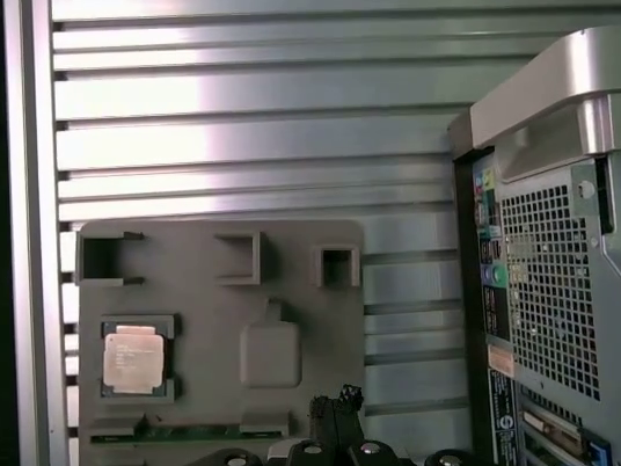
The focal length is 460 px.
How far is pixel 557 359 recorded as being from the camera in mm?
261

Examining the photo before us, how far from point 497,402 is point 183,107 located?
1.101 feet

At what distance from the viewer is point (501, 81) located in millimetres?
378

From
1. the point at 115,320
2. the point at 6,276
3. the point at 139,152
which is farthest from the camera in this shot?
the point at 6,276

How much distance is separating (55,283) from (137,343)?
85 mm

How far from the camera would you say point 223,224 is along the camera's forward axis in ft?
1.168

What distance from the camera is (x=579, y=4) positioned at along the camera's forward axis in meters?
0.384

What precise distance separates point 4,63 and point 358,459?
1.415 metres

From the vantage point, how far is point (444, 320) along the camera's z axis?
369 mm

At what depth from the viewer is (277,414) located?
13.71 inches

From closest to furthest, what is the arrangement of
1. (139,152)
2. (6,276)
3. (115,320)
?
(115,320), (139,152), (6,276)

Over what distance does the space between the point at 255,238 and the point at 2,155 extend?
114.9 centimetres

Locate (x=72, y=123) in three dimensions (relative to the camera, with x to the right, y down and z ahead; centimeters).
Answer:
(-18.9, -8.7, 36.0)

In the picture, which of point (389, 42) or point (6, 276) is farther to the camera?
point (6, 276)

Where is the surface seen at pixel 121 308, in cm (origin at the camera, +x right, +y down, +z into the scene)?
(-14.5, 5.8, 34.9)

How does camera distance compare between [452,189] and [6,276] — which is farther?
[6,276]

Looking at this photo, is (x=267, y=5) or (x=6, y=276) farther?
(x=6, y=276)

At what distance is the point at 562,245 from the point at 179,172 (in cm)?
27.1

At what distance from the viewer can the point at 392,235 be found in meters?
0.370

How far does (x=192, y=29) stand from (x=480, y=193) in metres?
0.259

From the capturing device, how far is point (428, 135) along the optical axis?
1.226 ft

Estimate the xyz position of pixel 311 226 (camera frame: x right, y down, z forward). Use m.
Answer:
(0.000, -0.005, 0.361)

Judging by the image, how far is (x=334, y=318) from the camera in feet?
1.174
